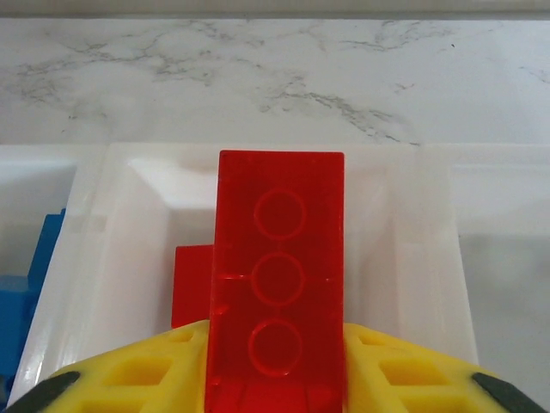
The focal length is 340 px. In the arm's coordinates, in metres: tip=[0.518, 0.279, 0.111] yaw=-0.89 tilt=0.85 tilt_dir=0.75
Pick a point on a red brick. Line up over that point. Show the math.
Red brick: at (279, 284)
Where the gripper would land: (277, 340)
Error right in the picture ≈ 0.002 m
Error up in the picture ≈ 0.011 m
Picture right, in the arm's axes = (cos(yaw), sin(yaw)) = (cos(-0.89), sin(-0.89)) = (0.629, -0.777)
Picture up, in the arm's axes = (-sin(yaw), cos(yaw)) = (0.777, 0.629)
Move = error right * picture right + error up * picture up = 0.002 * (0.629, -0.777) + 0.011 * (0.777, 0.629) = (0.010, 0.005) m
New position = tip + move = (0.518, 0.279) + (0.010, 0.005) = (0.528, 0.284) m
Distance to move = sqrt(0.010^2 + 0.005^2) = 0.011 m
Lined up before moving (within 0.02 m)? 0.011 < 0.02, so yes
